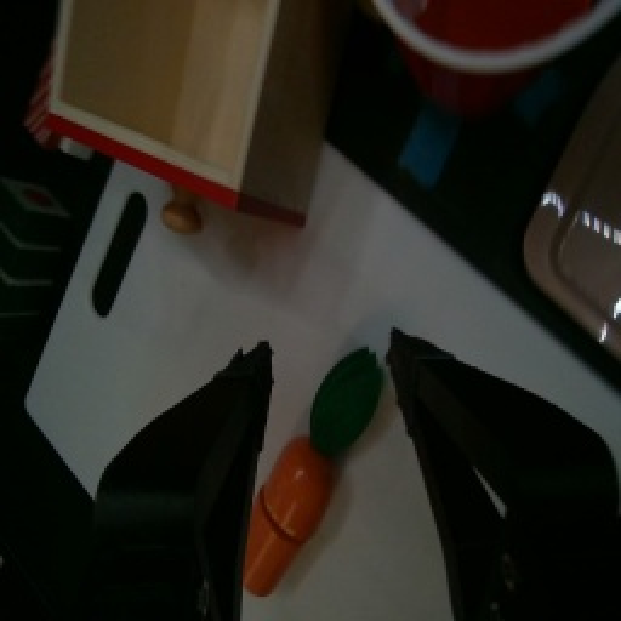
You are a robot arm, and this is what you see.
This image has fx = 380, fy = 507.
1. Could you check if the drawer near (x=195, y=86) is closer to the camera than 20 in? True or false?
true
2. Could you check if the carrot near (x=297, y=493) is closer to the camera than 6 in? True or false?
false
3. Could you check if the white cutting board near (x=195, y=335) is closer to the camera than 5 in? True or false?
false
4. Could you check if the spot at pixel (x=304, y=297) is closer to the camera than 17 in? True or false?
true
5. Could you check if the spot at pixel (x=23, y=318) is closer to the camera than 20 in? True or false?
true
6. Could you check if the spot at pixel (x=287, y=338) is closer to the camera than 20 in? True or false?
true
